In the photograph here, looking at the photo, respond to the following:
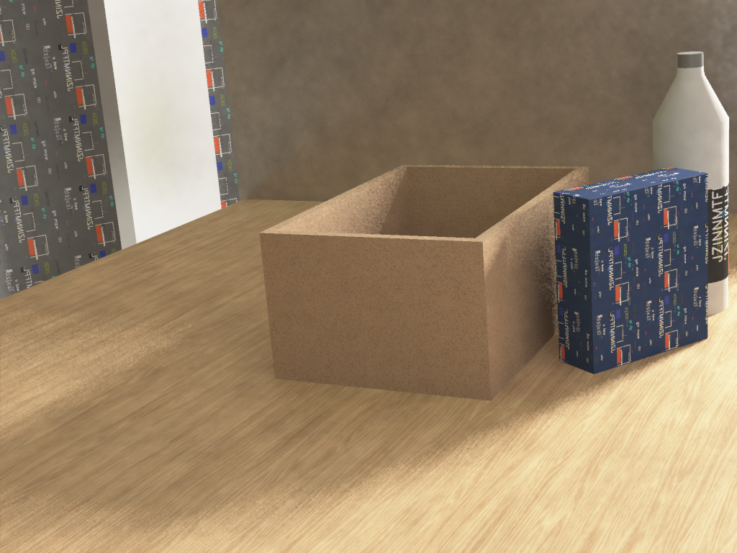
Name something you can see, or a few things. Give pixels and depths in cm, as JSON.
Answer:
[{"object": "box", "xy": [631, 267], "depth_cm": 128.3}]

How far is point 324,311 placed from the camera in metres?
1.30

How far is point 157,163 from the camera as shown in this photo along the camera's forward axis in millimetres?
3906

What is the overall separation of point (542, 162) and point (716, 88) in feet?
1.04

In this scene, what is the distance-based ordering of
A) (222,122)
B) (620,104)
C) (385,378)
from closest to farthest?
(385,378) < (620,104) < (222,122)

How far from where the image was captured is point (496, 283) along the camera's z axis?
123.2 centimetres

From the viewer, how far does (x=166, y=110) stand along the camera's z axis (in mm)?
3932

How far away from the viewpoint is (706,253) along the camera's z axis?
52.68 inches

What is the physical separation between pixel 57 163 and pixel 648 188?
3.23 meters

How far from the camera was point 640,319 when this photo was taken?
1.30 m

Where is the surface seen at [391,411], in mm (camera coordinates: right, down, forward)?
(23, 139, 1230)

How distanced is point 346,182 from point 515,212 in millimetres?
953

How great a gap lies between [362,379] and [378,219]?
0.31m

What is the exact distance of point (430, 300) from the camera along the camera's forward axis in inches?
48.64

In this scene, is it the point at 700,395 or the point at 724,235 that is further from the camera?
the point at 724,235

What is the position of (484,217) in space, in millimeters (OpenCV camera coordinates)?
(153, -78, 1585)

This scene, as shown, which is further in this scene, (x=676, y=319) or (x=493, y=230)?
(x=676, y=319)

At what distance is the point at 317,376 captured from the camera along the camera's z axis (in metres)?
1.32
